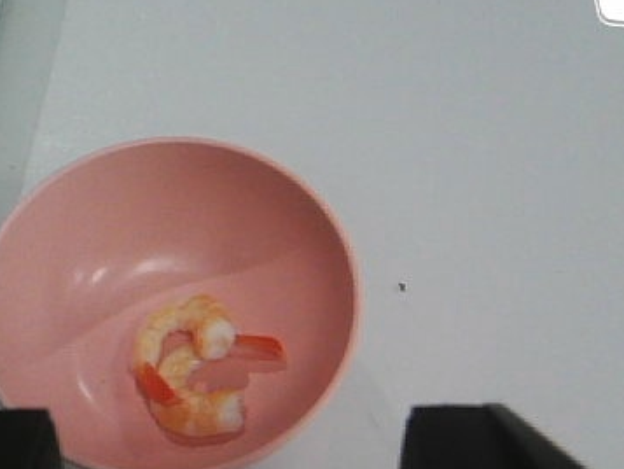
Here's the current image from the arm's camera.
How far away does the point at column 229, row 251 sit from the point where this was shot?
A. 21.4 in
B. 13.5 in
B
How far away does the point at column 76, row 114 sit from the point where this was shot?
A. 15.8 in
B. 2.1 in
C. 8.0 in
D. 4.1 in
A
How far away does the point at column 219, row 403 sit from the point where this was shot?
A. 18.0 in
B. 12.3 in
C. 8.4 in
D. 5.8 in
B
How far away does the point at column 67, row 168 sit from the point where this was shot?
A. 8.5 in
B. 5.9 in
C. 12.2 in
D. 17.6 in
C
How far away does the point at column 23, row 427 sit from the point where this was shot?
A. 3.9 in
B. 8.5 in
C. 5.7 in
A
